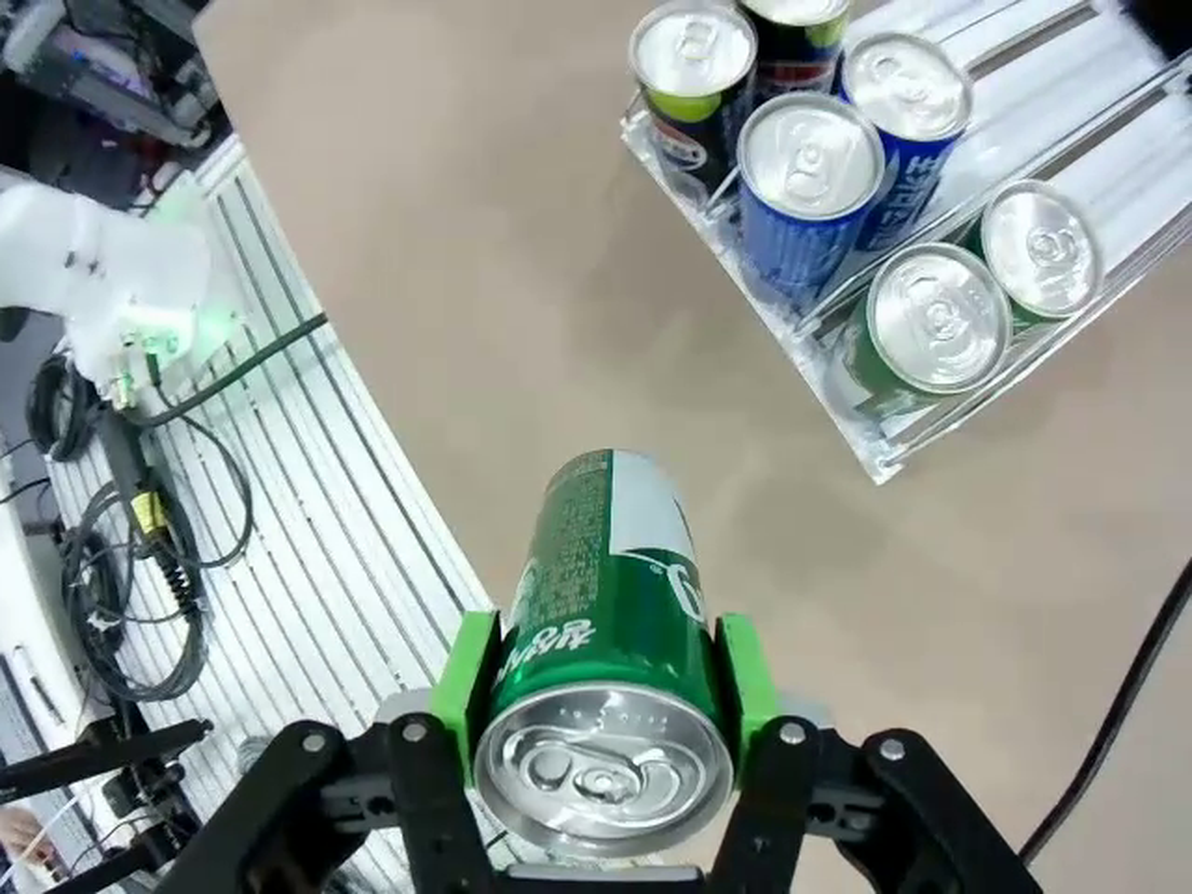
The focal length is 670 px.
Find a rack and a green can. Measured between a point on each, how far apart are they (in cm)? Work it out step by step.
Rack: at (1083, 107), depth ≈ 29.7 cm
Green can: at (602, 755), depth ≈ 10.7 cm
Offset across the image ≈ 41.3 cm
Depth offset = 29.7 - 10.7 = 19.0 cm
Distance = √(offset across the image² + depth offset²) = √(41.3² + 19.0²) = 45.5 cm
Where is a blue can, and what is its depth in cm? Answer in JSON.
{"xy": [809, 153], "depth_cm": 20.9}
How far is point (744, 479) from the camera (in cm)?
35.3
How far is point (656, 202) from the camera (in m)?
0.364
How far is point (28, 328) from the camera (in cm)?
165.3
